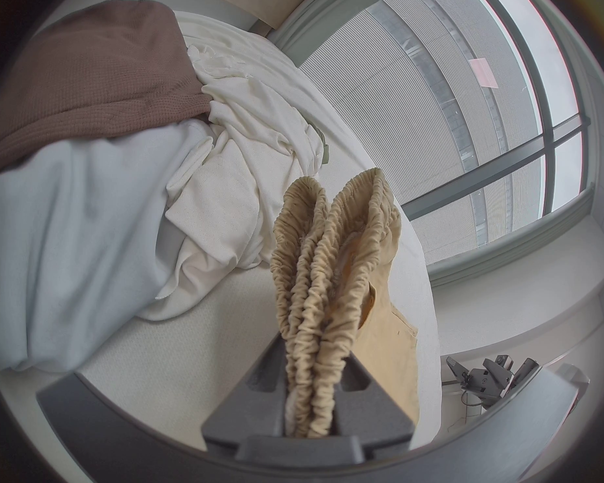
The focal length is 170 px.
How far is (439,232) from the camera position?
126.1cm

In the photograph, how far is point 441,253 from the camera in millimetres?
1420

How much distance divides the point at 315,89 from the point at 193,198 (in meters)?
0.925

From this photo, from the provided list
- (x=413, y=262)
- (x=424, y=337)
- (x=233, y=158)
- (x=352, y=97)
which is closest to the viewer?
(x=233, y=158)

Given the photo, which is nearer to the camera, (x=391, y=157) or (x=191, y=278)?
(x=191, y=278)

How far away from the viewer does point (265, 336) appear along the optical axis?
0.400 feet

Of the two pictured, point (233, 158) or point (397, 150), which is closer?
point (233, 158)

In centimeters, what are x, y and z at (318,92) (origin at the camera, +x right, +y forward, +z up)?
(7.8, 65.7, 72.9)

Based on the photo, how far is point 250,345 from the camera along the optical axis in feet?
0.360

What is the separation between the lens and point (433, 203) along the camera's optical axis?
3.617 ft

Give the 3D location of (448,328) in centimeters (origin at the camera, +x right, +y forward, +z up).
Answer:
(149.6, 126.9, -89.6)

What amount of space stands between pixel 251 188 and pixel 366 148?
1214 millimetres

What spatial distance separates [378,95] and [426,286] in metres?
1.174

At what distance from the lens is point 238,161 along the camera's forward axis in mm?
101

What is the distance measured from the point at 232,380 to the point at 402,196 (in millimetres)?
1525

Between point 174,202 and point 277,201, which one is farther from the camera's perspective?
point 277,201

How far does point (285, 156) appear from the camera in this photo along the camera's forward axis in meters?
0.146

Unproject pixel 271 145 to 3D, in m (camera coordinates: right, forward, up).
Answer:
(-0.026, 0.128, 0.080)

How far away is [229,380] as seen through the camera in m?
0.089

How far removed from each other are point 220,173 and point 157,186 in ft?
0.119

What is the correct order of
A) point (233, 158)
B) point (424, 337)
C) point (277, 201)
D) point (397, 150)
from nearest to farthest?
point (233, 158) < point (277, 201) < point (424, 337) < point (397, 150)

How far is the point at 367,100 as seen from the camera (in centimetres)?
81.8

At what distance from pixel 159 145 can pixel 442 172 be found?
158.4cm
